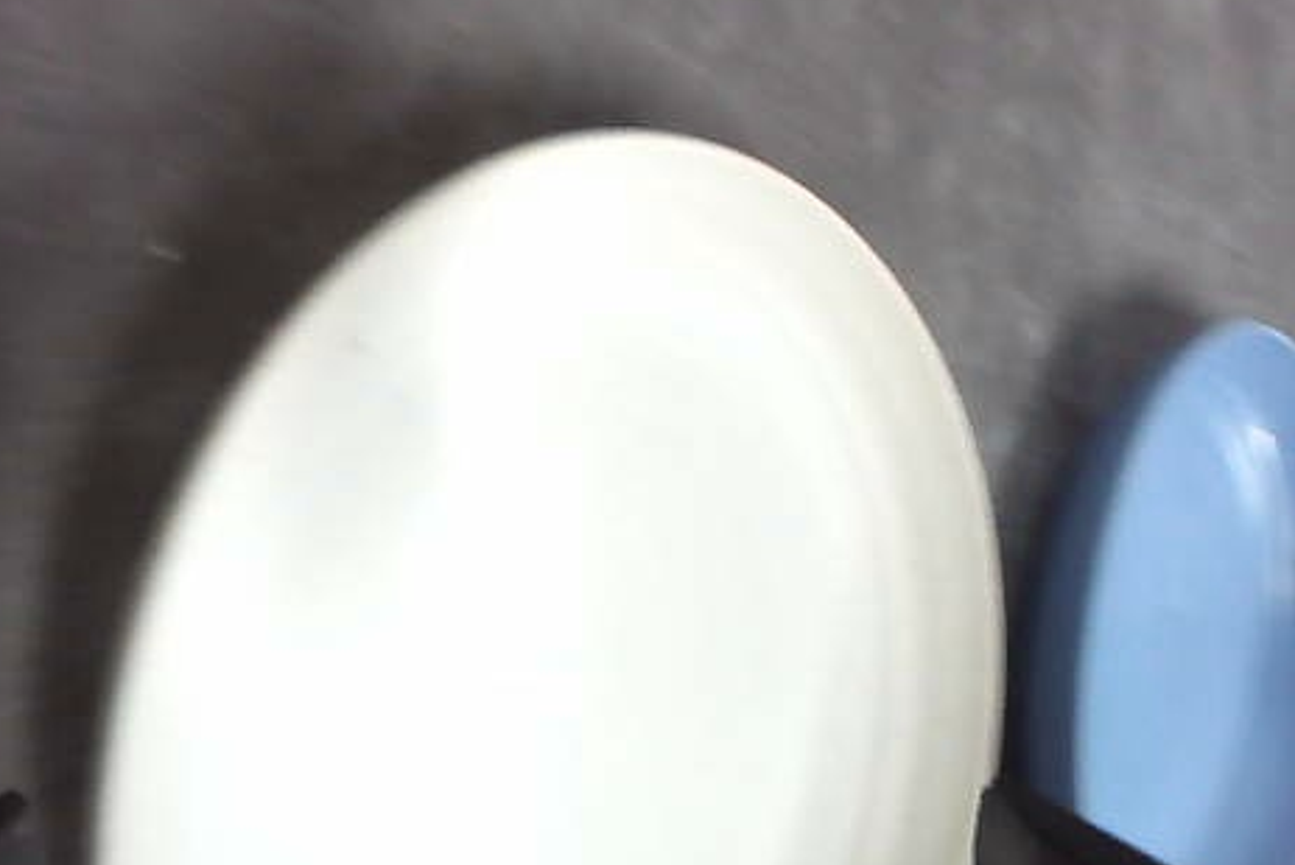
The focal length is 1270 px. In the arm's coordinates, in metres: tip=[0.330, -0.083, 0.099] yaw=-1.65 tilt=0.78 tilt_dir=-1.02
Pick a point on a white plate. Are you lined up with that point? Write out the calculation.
White plate: at (552, 737)
Where the gripper would land if lowered straight down: (195, 757)
Error right in the picture ≈ 0.071 m
Error up in the picture ≈ -0.002 m
Picture right, in the arm's axes = (cos(yaw), sin(yaw)) = (cos(-1.65), sin(-1.65)) = (-0.079, -0.997)
Picture up, in the arm's axes = (-sin(yaw), cos(yaw)) = (0.997, -0.079)
Move = error right × picture right + error up × picture up = 0.071 × (-0.079, -0.997) + (-0.002) × (0.997, -0.079) = (-0.008, -0.071) m
Goal = tip + move = (0.330, -0.083) + (-0.008, -0.071) = (0.322, -0.154) m
Length of the move = √((-0.008)² + (-0.071)²) = 0.071 m
Lined up (within 0.02 m)? 0.071 ≥ 0.02, so no
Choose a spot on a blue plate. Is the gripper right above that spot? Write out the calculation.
Blue plate: at (1192, 656)
Where the gripper would land if lowered straight down: (195, 757)
Error right in the picture ≈ 0.335 m
Error up in the picture ≈ 0.004 m
Picture right, in the arm's axes = (cos(yaw), sin(yaw)) = (cos(-1.65), sin(-1.65)) = (-0.079, -0.997)
Picture up, in the arm's axes = (-sin(yaw), cos(yaw)) = (0.997, -0.079)
Move = error right × picture right + error up × picture up = 0.335 × (-0.079, -0.997) + 0.004 × (0.997, -0.079) = (-0.022, -0.334) m
Goal = tip + move = (0.330, -0.083) + (-0.022, -0.334) = (0.308, -0.417) m
Length of the move = √((-0.022)² + (-0.334)²) = 0.335 m
Lined up (within 0.02 m)? 0.335 ≥ 0.02, so no
